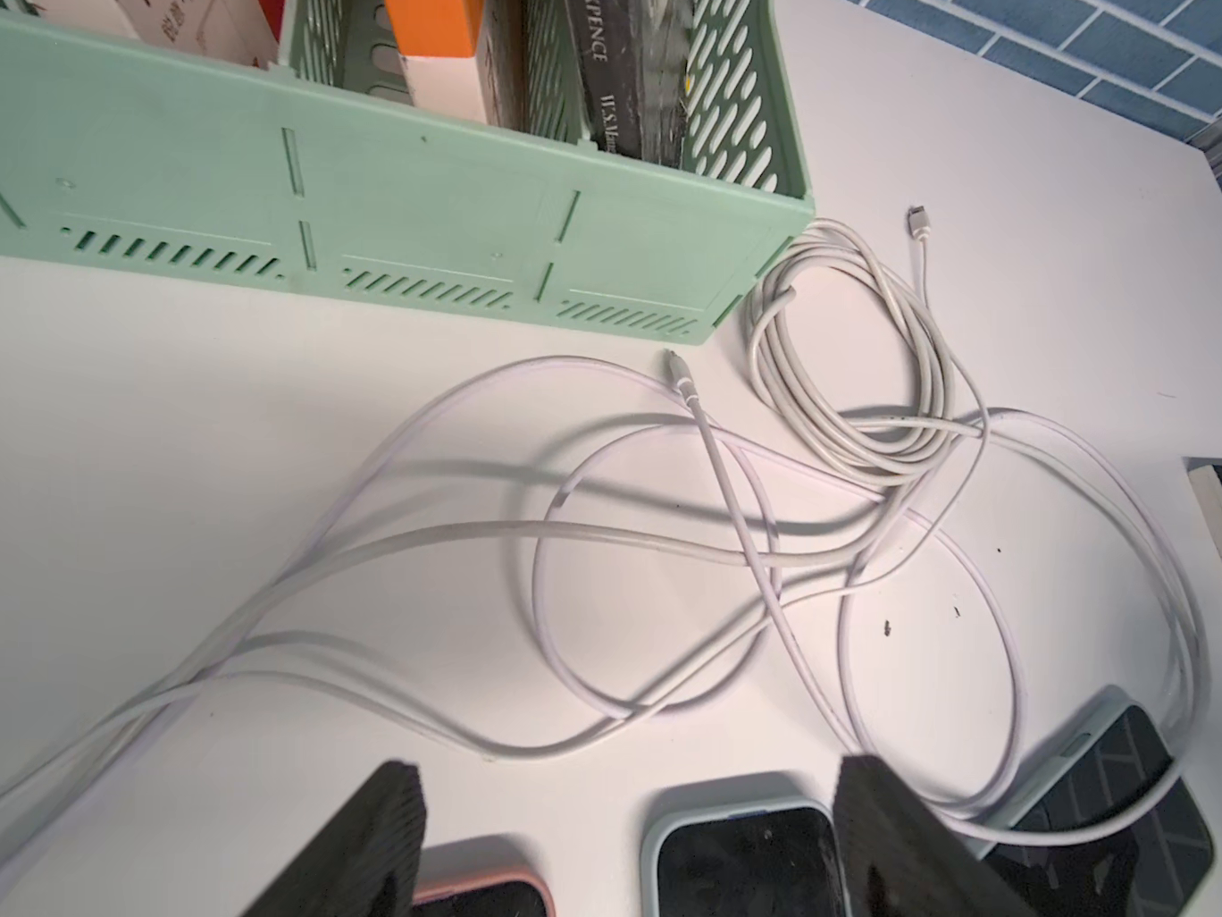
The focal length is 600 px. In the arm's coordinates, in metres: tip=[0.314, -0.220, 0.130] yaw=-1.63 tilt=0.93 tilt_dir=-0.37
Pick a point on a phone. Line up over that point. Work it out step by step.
Phone: pixel (747, 863)
Where the gripper would land: (495, 730)
Gap right in the picture ≈ 0.087 m
Gap up in the picture ≈ -0.040 m
Picture right, in the arm's axes = (cos(yaw), sin(yaw)) = (cos(-1.63), sin(-1.63)) = (-0.059, -0.998)
Picture up, in the arm's axes = (-sin(yaw), cos(yaw)) = (0.998, -0.059)
Move = gap right * picture right + gap up * picture up = 0.087 * (-0.059, -0.998) + (-0.040) * (0.998, -0.059) = (-0.045, -0.084) m
New position = tip + move = (0.314, -0.220) + (-0.045, -0.084) = (0.269, -0.304) m
Length of the move = sqrt((-0.045)^2 + (-0.084)^2) = 0.095 m
Lined up already (within 0.02 m)? 0.095 >= 0.02, so no
